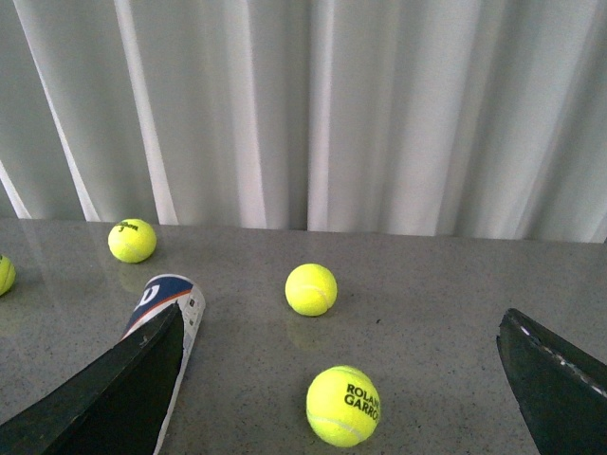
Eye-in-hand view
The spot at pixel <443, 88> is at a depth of 21.8 in.
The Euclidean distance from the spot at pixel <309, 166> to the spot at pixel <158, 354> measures 22.8 in.
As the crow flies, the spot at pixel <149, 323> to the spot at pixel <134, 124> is 24.8 in.
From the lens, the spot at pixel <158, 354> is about 3.3 in away.
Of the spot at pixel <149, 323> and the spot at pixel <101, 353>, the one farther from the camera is the spot at pixel <101, 353>.
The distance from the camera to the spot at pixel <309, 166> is 25.4 in.
